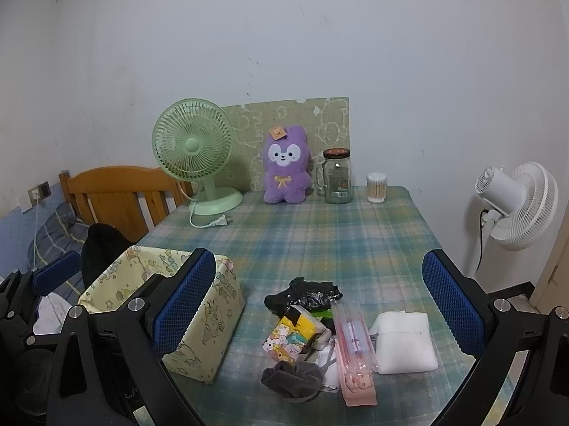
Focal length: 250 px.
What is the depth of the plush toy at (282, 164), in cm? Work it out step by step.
Physical span ≈ 12.1 cm
Edges: (264, 165), (307, 163)
Apparent span = √((307 - 264)² + (165 - 163)²) = 43 px
Distance = focal length · physical span / apparent span = 250 · 12.1 / 43 = 70.3 cm
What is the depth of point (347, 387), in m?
0.194
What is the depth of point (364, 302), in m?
0.339
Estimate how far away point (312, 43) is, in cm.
64.5
